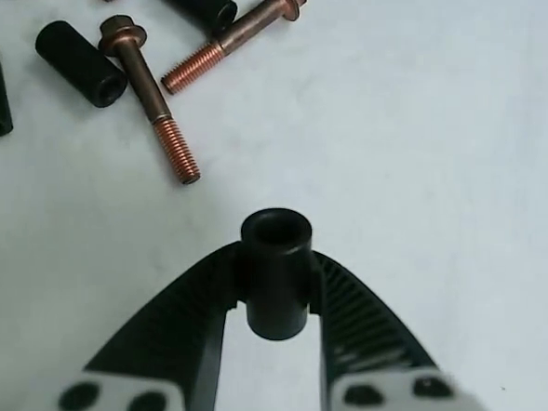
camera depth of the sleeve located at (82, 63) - 16.7 cm
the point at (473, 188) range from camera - 18.9 cm
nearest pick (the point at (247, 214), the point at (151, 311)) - the point at (151, 311)
